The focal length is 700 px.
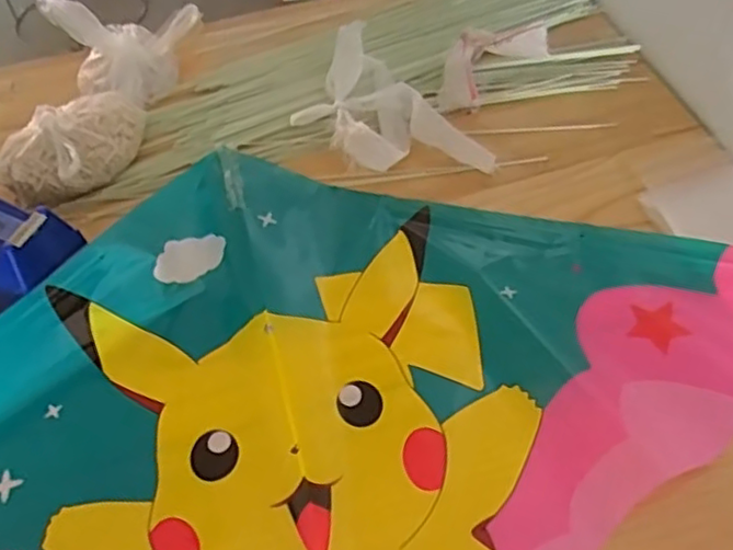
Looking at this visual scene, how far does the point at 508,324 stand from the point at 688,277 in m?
0.151

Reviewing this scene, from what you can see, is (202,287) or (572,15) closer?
(202,287)

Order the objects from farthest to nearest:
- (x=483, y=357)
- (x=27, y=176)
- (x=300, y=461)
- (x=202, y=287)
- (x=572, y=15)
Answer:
(x=572, y=15) → (x=27, y=176) → (x=202, y=287) → (x=483, y=357) → (x=300, y=461)

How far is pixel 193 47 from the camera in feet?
2.597

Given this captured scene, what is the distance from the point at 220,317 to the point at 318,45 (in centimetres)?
35.4

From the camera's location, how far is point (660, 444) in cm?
46.3

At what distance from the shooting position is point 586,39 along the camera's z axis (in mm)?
759

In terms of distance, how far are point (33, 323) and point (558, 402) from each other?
0.394 m

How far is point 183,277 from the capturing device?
0.583m

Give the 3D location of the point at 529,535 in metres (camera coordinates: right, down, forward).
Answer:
(0.104, 0.166, 0.446)

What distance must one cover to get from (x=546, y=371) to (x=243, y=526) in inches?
9.33

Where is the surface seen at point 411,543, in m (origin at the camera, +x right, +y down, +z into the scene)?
(0.029, 0.171, 0.445)

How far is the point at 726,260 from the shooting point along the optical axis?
0.560 m

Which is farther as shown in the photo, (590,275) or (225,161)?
(225,161)

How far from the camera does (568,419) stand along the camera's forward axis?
1.584 ft

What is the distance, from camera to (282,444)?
1.598ft

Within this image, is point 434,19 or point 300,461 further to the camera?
point 434,19

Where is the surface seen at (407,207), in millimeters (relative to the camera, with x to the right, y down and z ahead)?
(37, -61, 630)

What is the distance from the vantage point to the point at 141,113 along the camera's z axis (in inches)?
27.80

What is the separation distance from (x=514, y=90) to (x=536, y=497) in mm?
421

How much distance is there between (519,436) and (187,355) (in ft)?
0.853

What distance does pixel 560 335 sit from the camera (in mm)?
527

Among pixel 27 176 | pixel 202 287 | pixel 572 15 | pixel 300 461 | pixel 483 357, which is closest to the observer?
pixel 300 461
